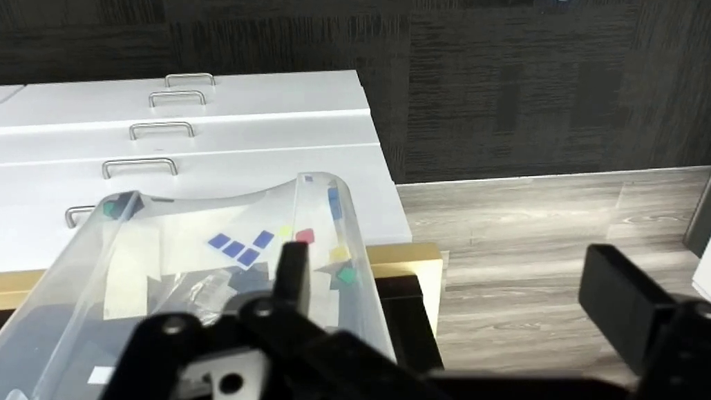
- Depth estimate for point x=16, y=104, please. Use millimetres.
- 1071 millimetres
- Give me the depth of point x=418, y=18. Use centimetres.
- 130.7 centimetres
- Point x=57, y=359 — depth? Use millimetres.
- 283 millimetres
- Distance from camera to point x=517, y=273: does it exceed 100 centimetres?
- yes
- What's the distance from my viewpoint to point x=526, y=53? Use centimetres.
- 138.7 centimetres
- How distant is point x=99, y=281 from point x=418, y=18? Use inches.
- 44.8 inches
